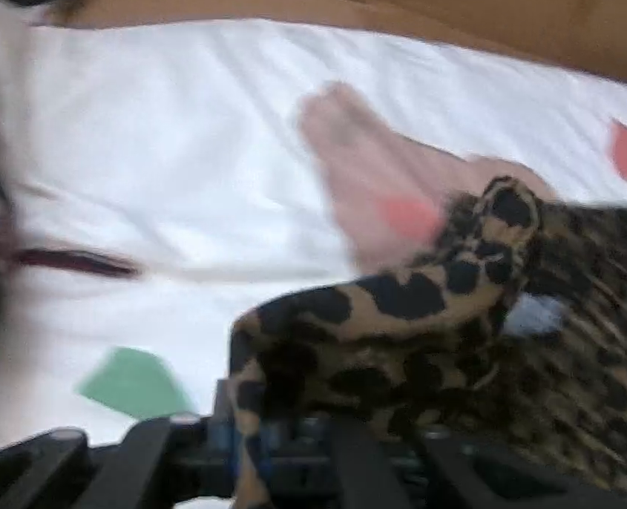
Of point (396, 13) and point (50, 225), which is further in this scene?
point (396, 13)

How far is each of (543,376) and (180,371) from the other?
19.6cm

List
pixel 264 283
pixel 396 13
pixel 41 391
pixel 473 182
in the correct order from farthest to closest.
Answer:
pixel 396 13, pixel 473 182, pixel 264 283, pixel 41 391

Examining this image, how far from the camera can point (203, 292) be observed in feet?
0.89

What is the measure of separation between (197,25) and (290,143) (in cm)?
14.4

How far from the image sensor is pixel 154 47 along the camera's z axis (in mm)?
372

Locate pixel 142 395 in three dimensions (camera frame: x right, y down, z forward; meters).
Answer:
(-0.078, 0.065, 0.239)

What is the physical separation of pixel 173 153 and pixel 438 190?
6.73 inches

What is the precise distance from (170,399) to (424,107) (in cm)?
27.9

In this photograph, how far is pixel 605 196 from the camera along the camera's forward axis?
1.320 feet

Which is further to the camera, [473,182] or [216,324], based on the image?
[473,182]

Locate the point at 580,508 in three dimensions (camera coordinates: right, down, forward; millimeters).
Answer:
(41, 37, 69)

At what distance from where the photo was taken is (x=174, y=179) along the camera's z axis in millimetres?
309

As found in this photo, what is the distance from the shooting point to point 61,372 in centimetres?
23.6

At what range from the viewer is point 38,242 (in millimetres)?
268

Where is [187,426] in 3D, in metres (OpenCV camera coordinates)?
(-0.025, 0.035, 0.106)

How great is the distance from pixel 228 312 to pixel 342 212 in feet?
0.31

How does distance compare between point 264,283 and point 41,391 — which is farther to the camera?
point 264,283

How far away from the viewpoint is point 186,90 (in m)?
0.35

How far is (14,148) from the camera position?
0.945ft

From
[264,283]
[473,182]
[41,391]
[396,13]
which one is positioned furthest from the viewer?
[396,13]

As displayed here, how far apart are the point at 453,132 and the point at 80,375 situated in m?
0.30

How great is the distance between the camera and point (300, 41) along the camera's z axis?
0.41 metres
